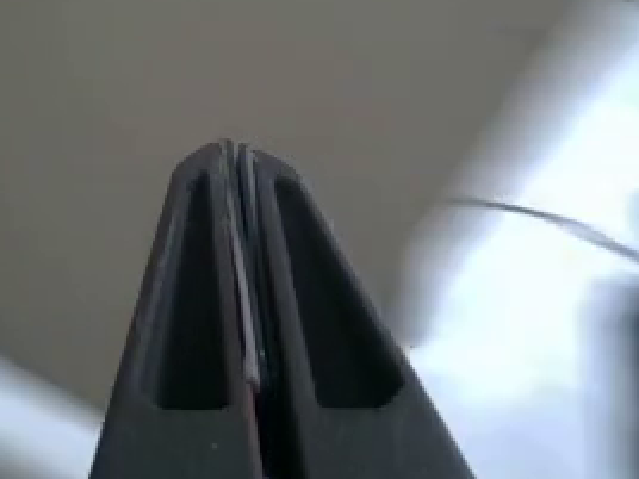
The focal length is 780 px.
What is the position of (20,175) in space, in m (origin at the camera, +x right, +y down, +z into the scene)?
(-0.221, -0.047, 0.546)

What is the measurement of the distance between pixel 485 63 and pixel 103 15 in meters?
0.225

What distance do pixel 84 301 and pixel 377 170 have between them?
28.4 centimetres

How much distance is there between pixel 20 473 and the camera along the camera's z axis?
741 millimetres

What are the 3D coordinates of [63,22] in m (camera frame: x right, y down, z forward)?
(-0.159, -0.136, 0.460)

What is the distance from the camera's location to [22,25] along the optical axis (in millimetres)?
465

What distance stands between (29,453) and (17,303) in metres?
0.198

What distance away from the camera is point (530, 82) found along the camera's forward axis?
17.94 inches

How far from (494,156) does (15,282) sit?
396mm

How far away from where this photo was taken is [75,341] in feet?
2.230

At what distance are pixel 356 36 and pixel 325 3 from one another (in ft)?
0.088

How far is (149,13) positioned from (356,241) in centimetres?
20.9

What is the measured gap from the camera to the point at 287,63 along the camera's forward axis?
1.534 feet

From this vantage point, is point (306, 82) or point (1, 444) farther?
point (1, 444)

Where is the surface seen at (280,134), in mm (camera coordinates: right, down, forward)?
(-27, -67, 498)

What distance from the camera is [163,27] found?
18.00 inches

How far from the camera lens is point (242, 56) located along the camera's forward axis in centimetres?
46.6

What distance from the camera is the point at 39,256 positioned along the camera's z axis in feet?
1.972

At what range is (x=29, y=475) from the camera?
74.4 cm
